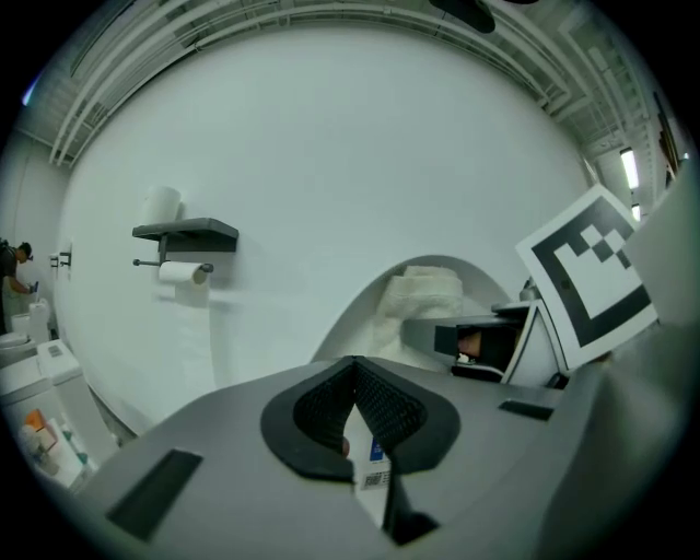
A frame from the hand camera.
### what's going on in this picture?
a gripper is in front of a white wall with a small dark shelf and a paper roll on it, and a person is off to the left.

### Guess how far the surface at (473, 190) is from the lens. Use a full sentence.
As far as I can tell, the surface at (473, 190) is 348mm from the camera.

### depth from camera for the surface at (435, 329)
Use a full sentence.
Along the camera's viewing axis, the surface at (435, 329) is 119mm out.

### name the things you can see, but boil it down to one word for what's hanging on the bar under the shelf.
roll

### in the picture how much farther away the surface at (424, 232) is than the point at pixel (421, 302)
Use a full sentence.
From the camera, the surface at (424, 232) is more distant than the point at pixel (421, 302) by 187mm.

